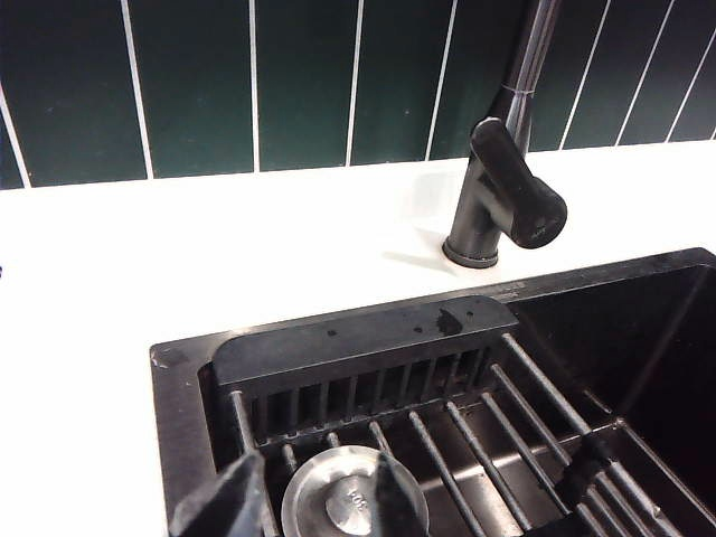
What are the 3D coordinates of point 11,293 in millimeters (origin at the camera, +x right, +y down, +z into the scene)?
(-240, 16, 344)

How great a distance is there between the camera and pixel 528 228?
34.5 centimetres

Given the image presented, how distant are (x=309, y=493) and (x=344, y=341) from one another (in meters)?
0.093

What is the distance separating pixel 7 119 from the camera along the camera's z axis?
0.317 metres

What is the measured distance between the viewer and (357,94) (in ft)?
1.299

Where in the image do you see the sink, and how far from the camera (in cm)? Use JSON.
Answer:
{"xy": [185, 425], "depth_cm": 26.8}

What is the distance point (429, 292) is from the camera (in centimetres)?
39.5

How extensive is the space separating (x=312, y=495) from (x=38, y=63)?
307mm

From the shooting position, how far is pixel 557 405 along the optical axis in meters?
0.320

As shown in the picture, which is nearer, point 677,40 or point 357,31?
point 357,31

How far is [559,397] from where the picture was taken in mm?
321

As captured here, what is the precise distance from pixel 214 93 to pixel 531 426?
31.8 centimetres

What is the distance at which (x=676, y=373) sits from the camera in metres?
0.503

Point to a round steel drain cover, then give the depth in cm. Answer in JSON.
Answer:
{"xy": [352, 505], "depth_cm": 29.7}

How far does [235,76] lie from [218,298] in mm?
156

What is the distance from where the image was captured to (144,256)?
1.295 ft

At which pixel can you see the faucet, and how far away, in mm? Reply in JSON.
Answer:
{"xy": [503, 190], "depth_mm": 351}

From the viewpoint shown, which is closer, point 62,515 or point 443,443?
point 62,515

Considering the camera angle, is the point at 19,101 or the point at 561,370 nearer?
the point at 19,101

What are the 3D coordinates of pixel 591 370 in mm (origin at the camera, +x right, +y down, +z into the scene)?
(217, 98, 495)
